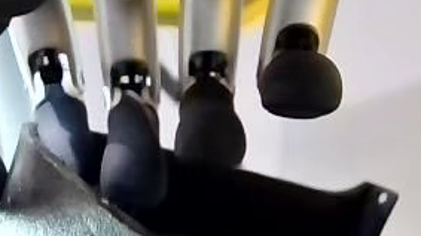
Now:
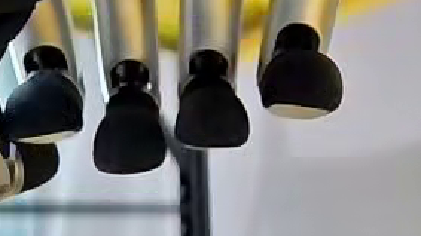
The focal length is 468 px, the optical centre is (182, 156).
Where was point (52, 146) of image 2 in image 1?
moved
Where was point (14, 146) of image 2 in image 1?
on the gripper
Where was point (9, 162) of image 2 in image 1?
on the gripper
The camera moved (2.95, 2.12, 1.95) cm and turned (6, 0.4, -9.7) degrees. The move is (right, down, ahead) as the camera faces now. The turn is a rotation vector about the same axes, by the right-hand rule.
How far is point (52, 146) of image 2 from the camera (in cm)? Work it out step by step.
Same point in image 1: it moved, so can't triangulate
Depth by eye: about 14.5 cm
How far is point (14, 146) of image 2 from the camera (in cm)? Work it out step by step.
Same point in image 1: it moves with the camera, so can't triangulate
Depth by eye: about 12.6 cm
